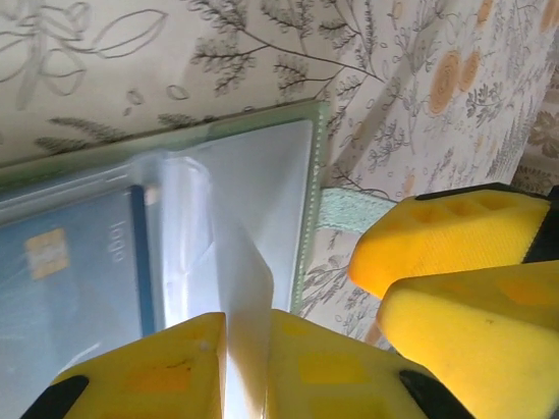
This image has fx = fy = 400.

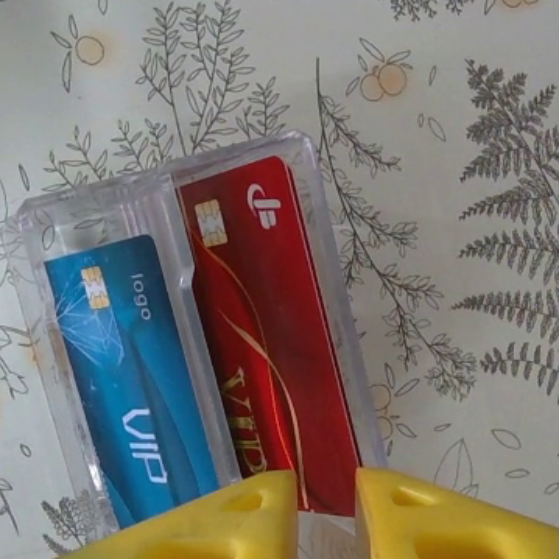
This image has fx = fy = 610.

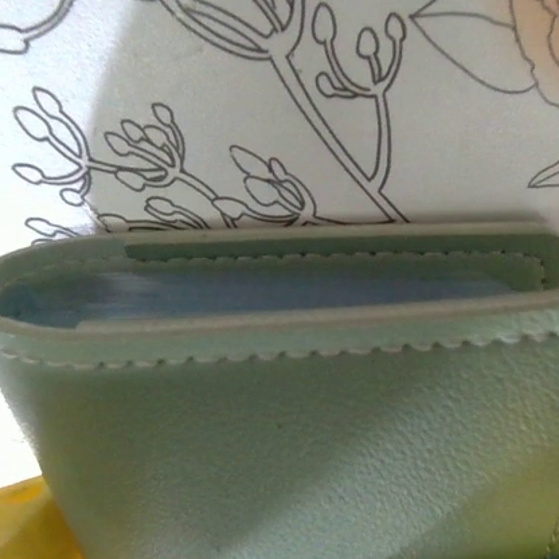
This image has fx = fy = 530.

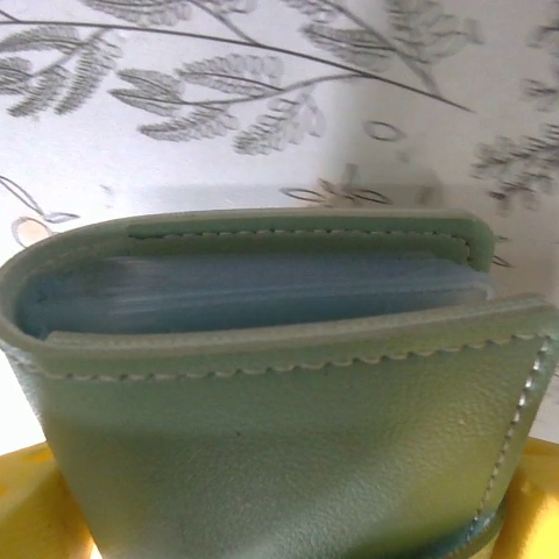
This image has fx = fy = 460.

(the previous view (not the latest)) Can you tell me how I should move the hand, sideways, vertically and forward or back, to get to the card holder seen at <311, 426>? 2 mm to the left, 34 mm up, 24 mm back
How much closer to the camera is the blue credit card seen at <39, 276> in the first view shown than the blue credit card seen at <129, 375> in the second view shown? 66 mm
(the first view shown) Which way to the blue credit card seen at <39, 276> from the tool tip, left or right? left
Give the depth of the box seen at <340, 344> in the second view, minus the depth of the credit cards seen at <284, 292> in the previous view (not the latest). 66 mm
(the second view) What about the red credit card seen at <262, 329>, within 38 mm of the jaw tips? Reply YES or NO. NO
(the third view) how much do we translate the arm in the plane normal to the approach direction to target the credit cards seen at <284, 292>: 5 mm to the left, 42 mm up
